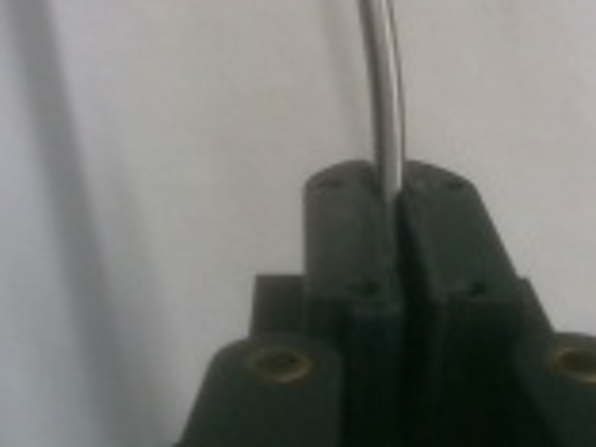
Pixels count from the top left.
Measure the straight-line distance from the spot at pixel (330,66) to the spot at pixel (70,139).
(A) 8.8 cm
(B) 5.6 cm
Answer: (B) 5.6 cm
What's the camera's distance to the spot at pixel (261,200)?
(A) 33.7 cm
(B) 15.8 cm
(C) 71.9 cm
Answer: (B) 15.8 cm
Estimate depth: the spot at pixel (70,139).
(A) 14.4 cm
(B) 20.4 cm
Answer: (A) 14.4 cm
